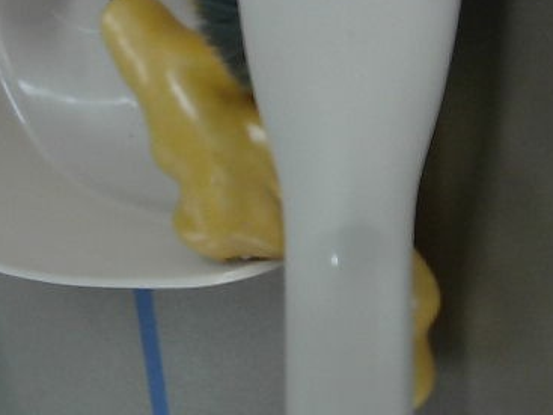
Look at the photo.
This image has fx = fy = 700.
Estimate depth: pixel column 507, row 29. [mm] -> Approx. 154 millimetres.
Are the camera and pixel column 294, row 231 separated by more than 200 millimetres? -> No.
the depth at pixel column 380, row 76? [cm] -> Approx. 11 centimetres.
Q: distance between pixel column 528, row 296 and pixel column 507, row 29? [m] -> Approx. 0.06 metres.
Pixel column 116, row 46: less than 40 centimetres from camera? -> Yes.
